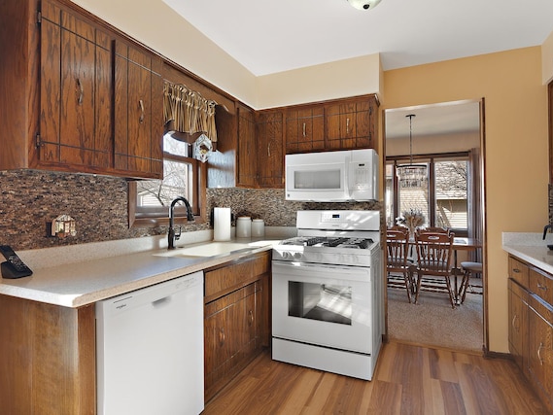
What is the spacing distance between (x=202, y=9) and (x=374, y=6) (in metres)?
1.10

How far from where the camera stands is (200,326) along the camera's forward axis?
1818 millimetres

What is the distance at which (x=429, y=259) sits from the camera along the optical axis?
403cm

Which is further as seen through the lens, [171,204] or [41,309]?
[171,204]

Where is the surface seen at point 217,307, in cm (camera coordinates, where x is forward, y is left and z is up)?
(204, 38, -64)

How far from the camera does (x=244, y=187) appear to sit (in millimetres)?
2934

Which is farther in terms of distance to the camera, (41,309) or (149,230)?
(149,230)

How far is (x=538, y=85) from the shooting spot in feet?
8.04

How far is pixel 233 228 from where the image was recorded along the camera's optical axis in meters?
3.23

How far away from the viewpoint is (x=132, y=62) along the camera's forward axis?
1.84 meters

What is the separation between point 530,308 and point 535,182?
3.39ft

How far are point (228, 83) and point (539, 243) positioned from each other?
9.23 feet

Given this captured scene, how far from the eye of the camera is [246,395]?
2077 mm

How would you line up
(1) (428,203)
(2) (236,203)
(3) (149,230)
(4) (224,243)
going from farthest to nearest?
(1) (428,203)
(2) (236,203)
(4) (224,243)
(3) (149,230)

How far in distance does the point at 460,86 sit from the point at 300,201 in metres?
1.71

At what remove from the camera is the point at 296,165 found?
2871 mm

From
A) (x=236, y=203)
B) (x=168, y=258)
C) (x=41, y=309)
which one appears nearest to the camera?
(x=41, y=309)

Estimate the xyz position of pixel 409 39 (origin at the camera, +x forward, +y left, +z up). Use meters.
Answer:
(2.41, -1.02, 1.29)

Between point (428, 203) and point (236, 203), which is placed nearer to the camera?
point (236, 203)

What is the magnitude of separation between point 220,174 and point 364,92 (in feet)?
4.74

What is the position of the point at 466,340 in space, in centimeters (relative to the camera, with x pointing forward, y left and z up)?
(285, -173, -121)

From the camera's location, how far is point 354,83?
8.97ft

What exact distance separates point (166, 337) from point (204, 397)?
622mm
